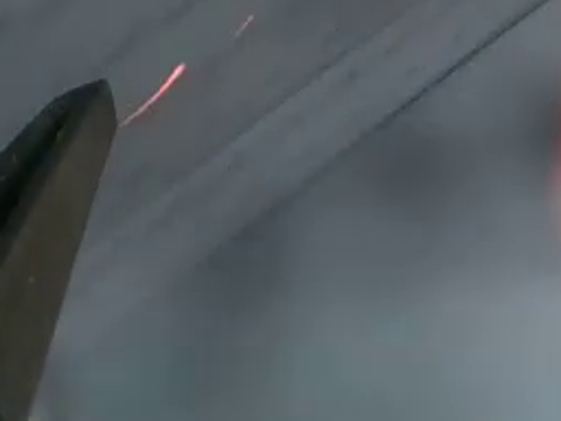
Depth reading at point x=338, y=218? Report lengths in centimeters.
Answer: 26.4
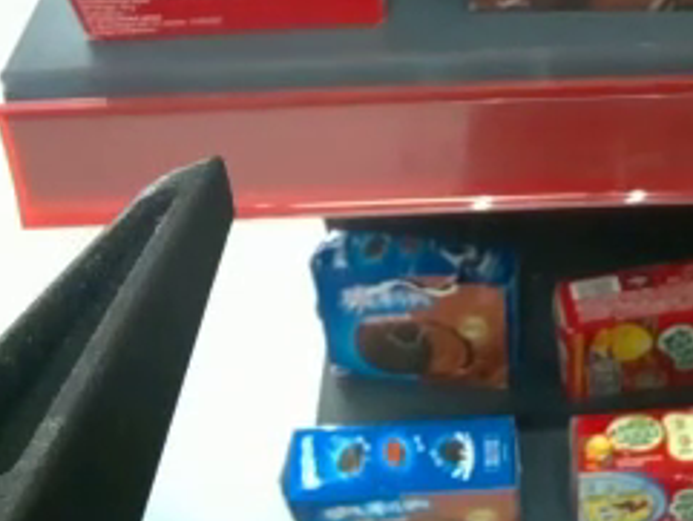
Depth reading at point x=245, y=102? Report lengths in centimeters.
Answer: 27.3
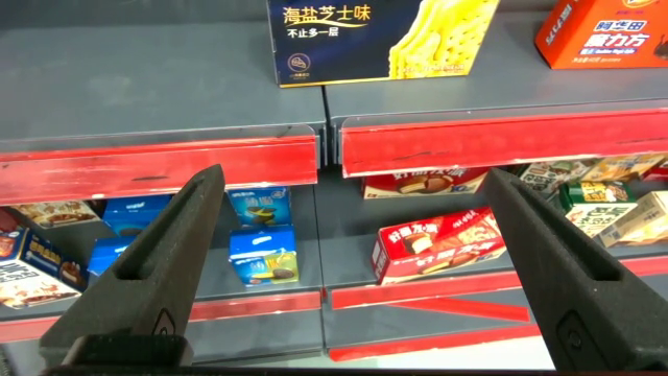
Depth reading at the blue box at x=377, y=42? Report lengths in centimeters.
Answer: 24.4
